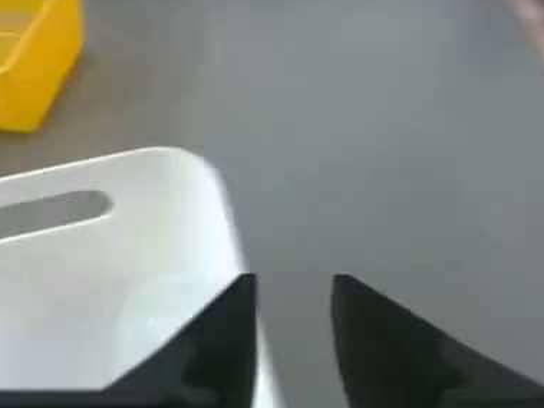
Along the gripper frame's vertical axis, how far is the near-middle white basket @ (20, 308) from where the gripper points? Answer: About 5.7 cm down.
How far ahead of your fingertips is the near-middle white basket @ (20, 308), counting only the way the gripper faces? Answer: About 8.5 cm, forward only.
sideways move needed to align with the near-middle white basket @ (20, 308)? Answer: Should be 11.6 cm left.
